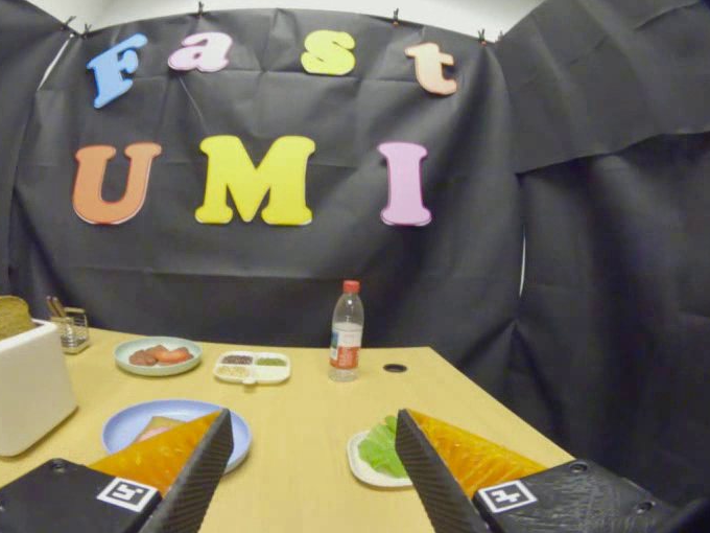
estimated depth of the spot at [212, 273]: 92.6 centimetres
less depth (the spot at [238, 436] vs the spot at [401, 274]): The spot at [238, 436]
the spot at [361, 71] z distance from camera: 98.6 centimetres
